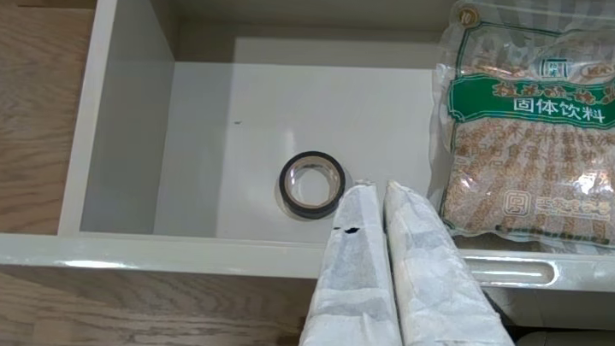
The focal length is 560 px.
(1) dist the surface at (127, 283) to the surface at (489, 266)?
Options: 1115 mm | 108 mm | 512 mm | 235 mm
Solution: 235 mm
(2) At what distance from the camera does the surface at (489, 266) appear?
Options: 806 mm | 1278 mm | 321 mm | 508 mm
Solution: 321 mm
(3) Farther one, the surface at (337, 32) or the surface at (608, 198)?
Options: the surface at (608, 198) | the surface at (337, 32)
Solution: the surface at (337, 32)
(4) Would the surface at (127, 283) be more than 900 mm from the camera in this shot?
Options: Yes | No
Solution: No
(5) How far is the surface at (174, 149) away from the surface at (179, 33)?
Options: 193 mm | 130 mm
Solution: 130 mm
